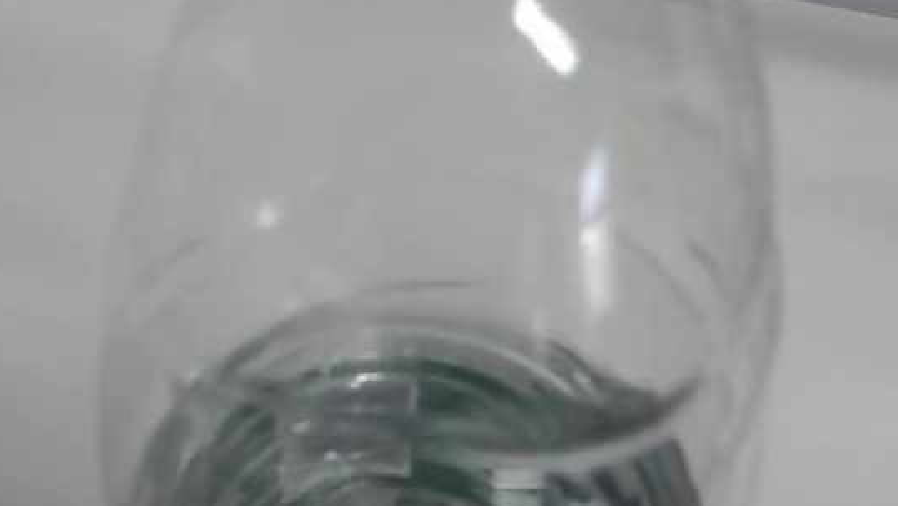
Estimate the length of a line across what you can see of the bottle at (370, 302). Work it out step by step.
True size ~ 21.4 cm
Endpoints: (110, 302), (776, 302)
Size in the image = 776 - 110 = 666 px
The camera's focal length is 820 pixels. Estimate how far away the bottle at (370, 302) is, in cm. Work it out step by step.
Distance = focal length * true size / size in the image = 820 * 21.4 / 666 = 26.3 cm
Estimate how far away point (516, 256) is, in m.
0.282
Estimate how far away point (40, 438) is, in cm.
20.1
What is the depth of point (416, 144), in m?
0.337
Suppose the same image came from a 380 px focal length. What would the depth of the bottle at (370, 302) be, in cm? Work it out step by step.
Distance = focal length * true size / size in the image = 380 * 21.4 / 666 = 12.2 cm
